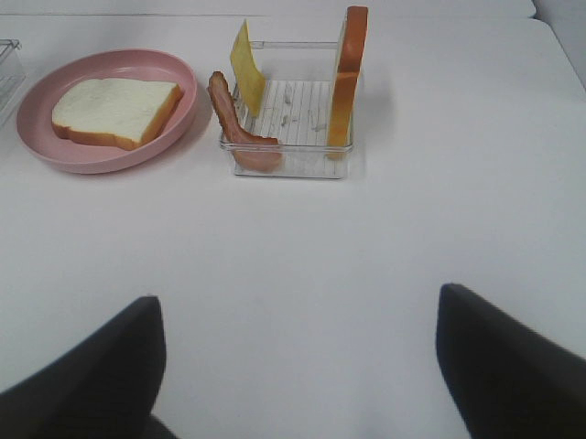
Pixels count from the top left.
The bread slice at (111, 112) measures 0.131 m across.
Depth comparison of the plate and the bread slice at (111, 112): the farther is the plate.
